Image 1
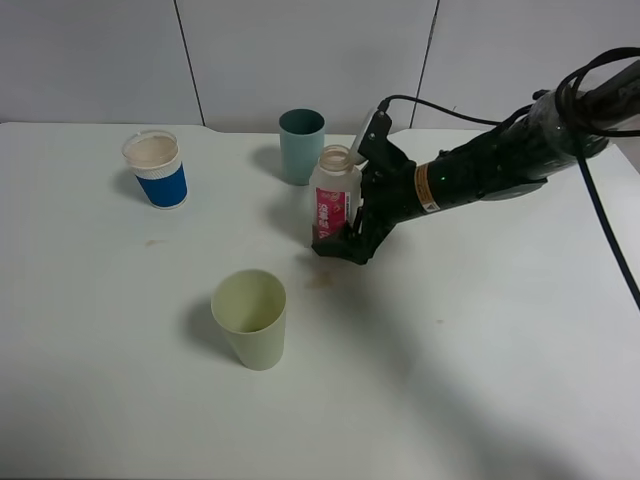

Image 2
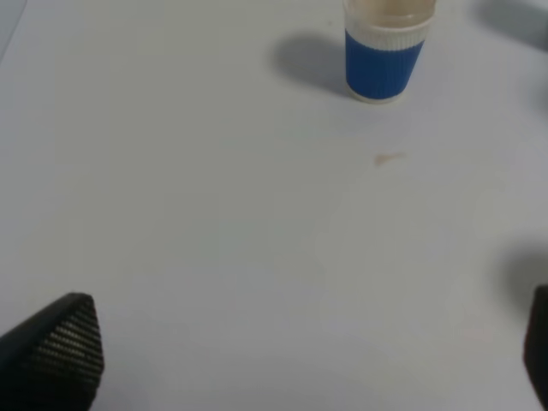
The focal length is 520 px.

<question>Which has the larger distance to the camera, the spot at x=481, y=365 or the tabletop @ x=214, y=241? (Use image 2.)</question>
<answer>tabletop @ x=214, y=241</answer>
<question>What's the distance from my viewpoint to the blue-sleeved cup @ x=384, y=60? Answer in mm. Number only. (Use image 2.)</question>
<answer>430</answer>
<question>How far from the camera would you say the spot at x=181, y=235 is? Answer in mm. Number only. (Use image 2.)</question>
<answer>408</answer>
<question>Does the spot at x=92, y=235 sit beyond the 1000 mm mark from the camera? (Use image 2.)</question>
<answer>Nope</answer>
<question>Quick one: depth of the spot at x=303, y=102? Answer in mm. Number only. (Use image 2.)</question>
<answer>490</answer>
